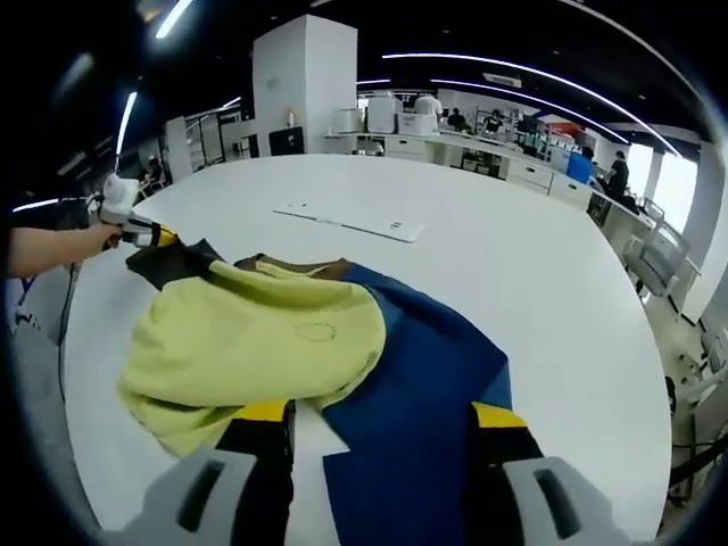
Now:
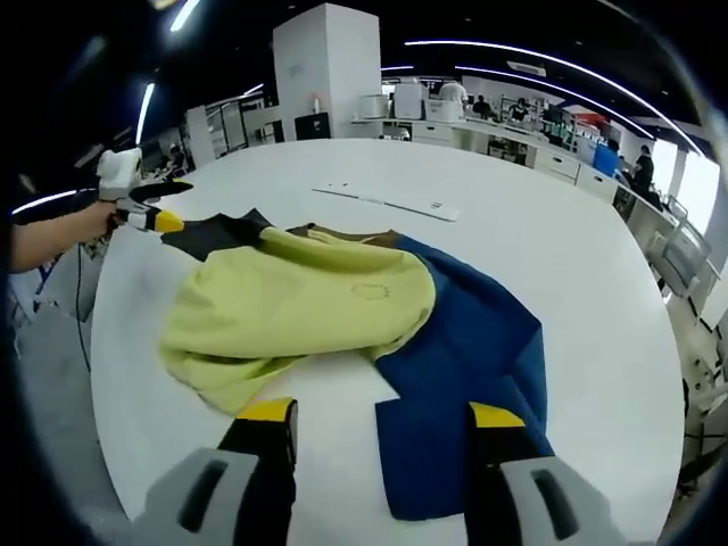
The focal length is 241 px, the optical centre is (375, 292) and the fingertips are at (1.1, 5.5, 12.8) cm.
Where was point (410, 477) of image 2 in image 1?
[364, 532]
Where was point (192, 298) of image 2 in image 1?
[146, 337]
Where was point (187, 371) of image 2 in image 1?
[143, 414]
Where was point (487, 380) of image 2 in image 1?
[449, 422]
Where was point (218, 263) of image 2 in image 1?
[172, 296]
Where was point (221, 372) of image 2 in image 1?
[173, 418]
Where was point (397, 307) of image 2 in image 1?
[344, 350]
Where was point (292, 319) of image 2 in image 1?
[240, 362]
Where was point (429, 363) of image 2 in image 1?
[383, 408]
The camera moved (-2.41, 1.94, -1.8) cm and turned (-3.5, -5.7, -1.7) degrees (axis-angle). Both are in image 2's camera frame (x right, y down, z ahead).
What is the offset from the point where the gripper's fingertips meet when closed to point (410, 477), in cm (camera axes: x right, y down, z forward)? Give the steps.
Same point in image 1: (364, 532)
Lens distortion: too large to triangulate
Estimated depth ≈ 11.5 cm
Right of the camera ≈ 2.2 cm
Down from the camera ≈ 11.4 cm
Offset = (right, down, depth) - fingertips = (2.2, 11.4, 11.5) - (1.1, 5.5, 12.8) = (1.1, 5.9, -1.3) cm
If I closed now, would that point be between the fingertips? no
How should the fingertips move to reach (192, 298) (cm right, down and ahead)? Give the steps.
Same point in image 1: (146, 337)
Lens distortion: too large to triangulate
Estimated depth ≈ 20.2 cm
Right of the camera ≈ -19.4 cm
Down from the camera ≈ 0.6 cm
Offset = (right, down, depth) - fingertips = (-19.4, 0.6, 20.2) - (1.1, 5.5, 12.8) = (-20.5, -4.9, 7.4) cm
If I closed now, would that point be between the fingertips? no
